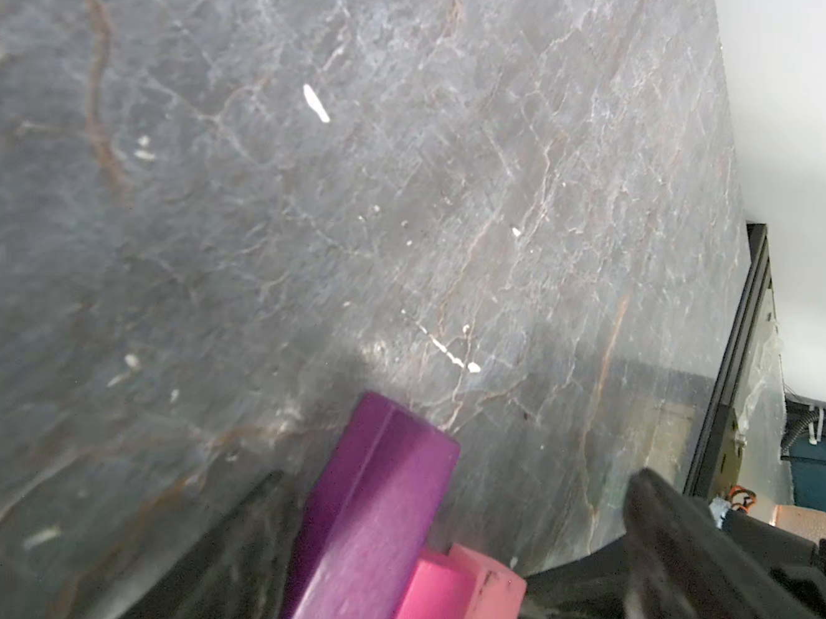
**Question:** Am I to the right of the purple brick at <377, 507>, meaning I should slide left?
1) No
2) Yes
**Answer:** 2)

